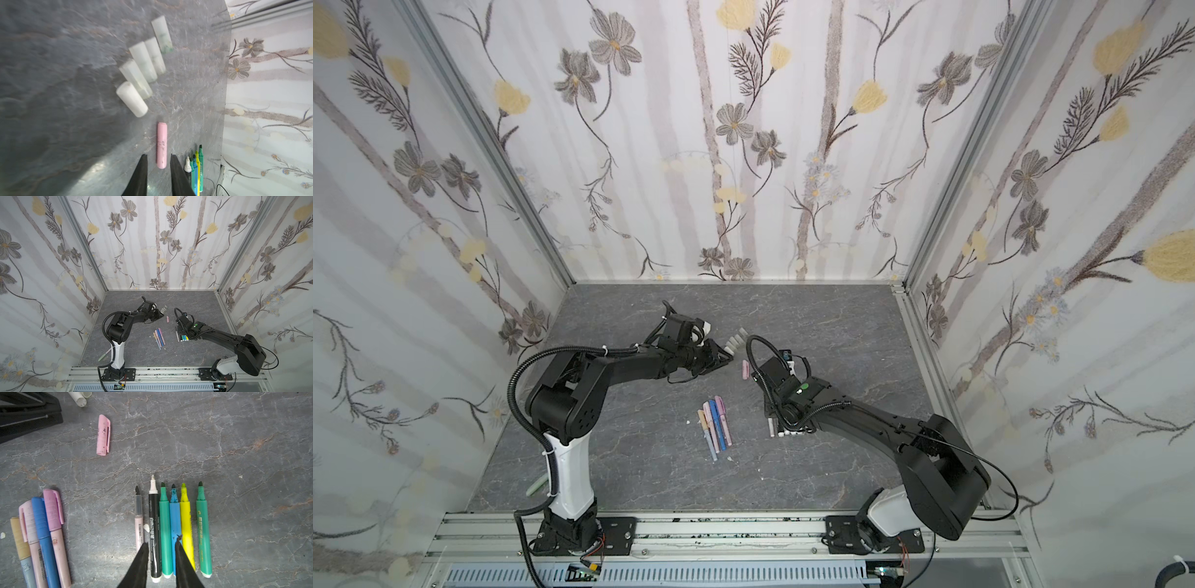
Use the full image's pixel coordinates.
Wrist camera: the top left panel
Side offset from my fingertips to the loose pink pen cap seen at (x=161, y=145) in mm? 4 right
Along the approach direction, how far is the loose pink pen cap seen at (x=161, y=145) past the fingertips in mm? 43
